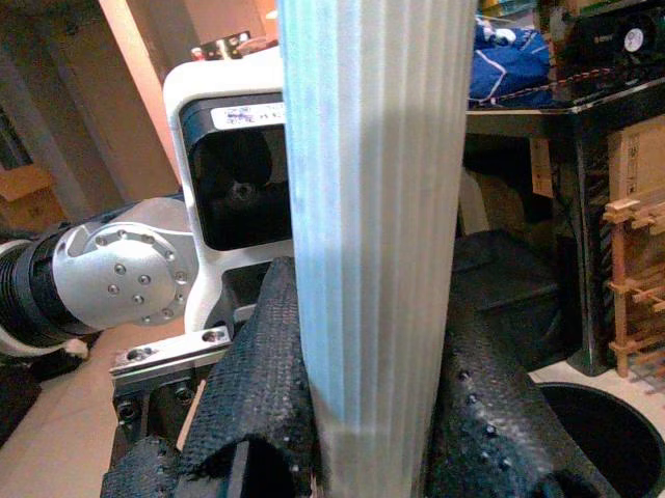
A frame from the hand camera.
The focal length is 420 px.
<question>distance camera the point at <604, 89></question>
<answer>93.5 cm</answer>
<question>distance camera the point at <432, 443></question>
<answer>6.7 cm</answer>
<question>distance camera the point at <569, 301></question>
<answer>104.8 cm</answer>
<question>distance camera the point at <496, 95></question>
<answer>121.0 cm</answer>
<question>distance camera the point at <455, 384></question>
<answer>6.3 cm</answer>
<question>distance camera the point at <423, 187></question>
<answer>8.1 cm</answer>
